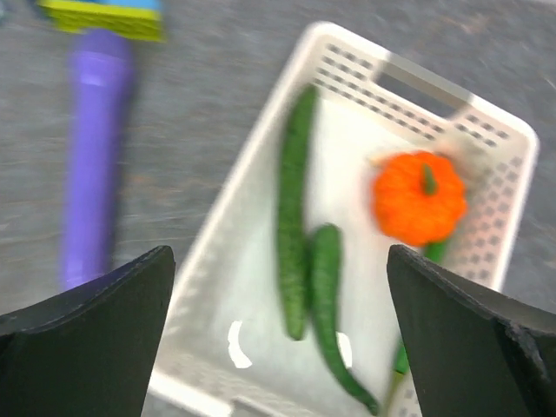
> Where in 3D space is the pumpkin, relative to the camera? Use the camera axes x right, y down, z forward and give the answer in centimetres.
[11.1, -0.4, 30.6]
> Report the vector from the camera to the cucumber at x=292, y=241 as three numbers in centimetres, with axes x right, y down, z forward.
[0.7, 2.6, 30.8]
